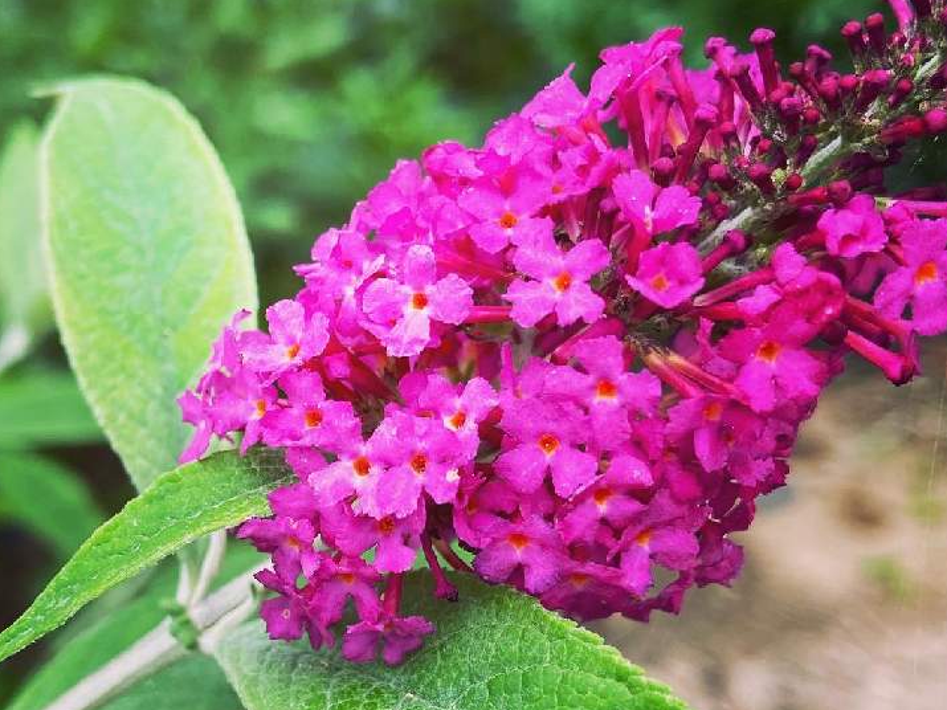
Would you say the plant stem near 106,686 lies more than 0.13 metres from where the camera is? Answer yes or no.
Yes.
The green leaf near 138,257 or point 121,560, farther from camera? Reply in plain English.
It's the green leaf near 138,257.
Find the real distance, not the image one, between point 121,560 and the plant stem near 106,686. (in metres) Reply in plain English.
The distance is about 0.05 metres.
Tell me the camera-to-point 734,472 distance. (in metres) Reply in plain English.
Approximately 0.22 metres.
